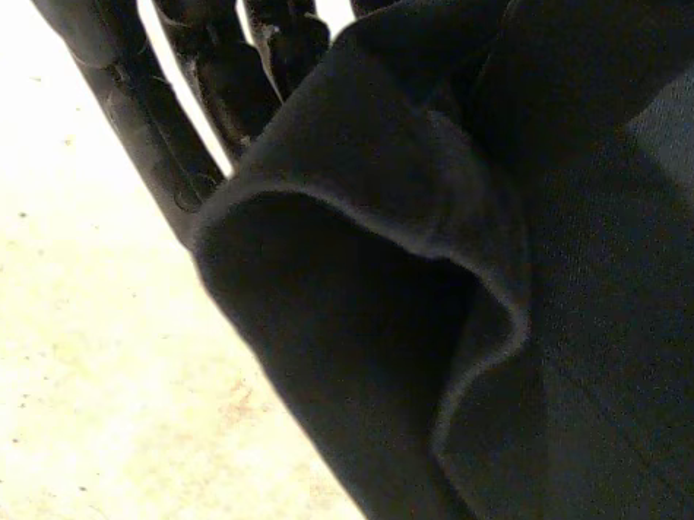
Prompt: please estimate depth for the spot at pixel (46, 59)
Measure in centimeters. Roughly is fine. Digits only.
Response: 70

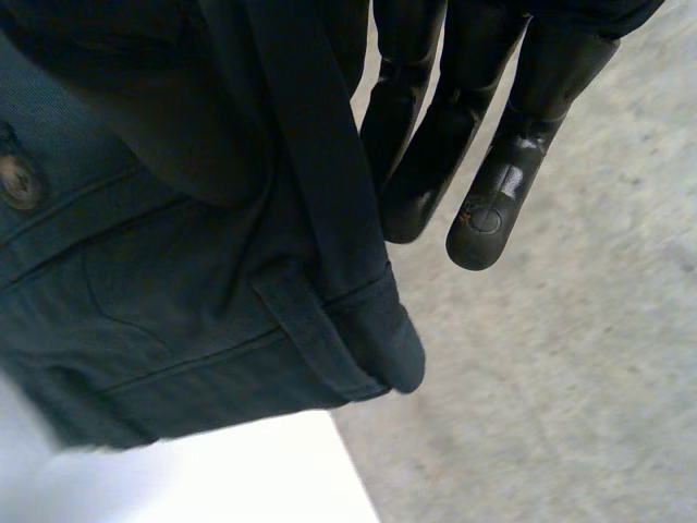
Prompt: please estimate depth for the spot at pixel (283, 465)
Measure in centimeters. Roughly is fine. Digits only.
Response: 61

